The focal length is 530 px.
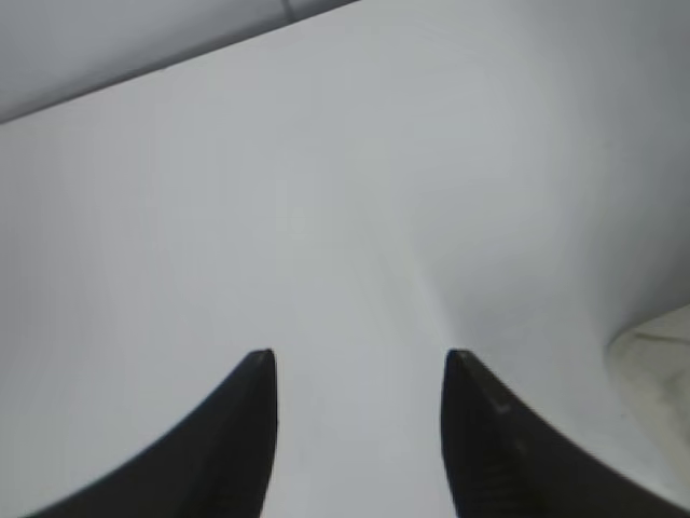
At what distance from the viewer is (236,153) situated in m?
0.45

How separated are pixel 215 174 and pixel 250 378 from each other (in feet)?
1.21

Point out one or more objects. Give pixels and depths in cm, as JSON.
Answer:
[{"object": "bag", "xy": [657, 356], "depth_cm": 38.3}]

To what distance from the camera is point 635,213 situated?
15.98 inches

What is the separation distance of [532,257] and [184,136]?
30.2cm

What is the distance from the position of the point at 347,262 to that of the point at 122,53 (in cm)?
27.0

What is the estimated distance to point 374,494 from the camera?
39.1cm

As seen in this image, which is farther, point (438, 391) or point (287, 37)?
point (287, 37)

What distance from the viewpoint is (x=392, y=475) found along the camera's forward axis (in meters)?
0.39

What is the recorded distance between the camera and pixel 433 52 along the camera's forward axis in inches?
17.51

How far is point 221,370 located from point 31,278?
182 millimetres

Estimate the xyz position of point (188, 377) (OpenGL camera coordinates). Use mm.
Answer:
(-124, -107, -421)

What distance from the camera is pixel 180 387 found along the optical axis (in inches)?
16.53

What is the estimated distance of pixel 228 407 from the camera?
90mm

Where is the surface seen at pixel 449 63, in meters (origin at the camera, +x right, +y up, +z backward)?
(0.086, 0.148, -0.442)

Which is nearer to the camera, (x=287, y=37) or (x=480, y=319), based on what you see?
(x=480, y=319)

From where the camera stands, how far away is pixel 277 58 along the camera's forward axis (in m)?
0.46
